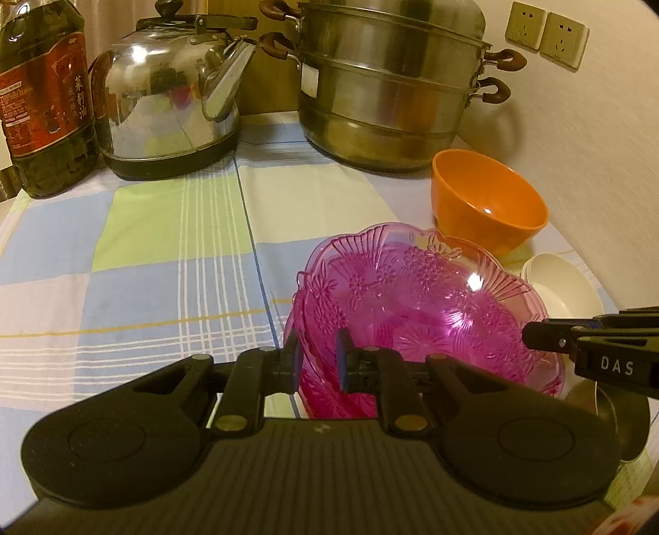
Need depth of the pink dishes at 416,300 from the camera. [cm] Depth: 22.5 centimeters.
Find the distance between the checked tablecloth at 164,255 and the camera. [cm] 28.3 centimeters from the camera.
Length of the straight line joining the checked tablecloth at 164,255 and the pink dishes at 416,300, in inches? Looks like 9.5 inches.
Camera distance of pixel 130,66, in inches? Looks like 10.5 inches.
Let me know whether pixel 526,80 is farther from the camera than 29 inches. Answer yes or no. no
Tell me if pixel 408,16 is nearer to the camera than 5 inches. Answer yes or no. no
